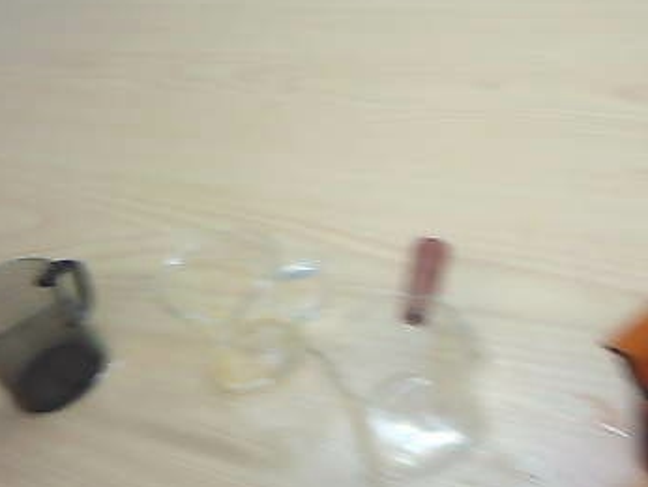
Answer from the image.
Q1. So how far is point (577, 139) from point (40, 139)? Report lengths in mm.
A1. 413 millimeters.

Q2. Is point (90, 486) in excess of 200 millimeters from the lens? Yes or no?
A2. Yes.

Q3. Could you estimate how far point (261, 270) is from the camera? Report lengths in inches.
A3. 19.8 inches.

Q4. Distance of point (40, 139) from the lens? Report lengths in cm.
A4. 68.7 centimeters.

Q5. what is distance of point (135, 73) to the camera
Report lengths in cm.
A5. 72.8 centimeters.

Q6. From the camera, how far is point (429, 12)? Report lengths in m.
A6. 0.675 meters.

